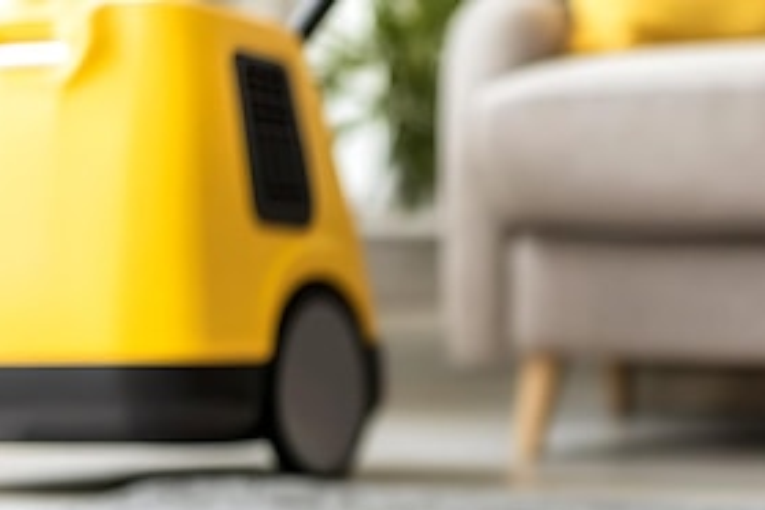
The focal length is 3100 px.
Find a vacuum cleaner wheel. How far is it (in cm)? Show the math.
Pixel: (319, 387)
Endpoints: (313, 472), (322, 292)
Apparent size = sqrt((322 - 313)^2 + (472 - 292)^2) = 180 px
Physical size: about 17.2 cm
Distance from the camera = focal length * physical size / apparent size = 3100 * 17.2 / 180 = 296.2 cm
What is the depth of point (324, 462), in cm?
296.2
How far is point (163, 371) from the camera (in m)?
2.728
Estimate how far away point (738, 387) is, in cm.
384.1
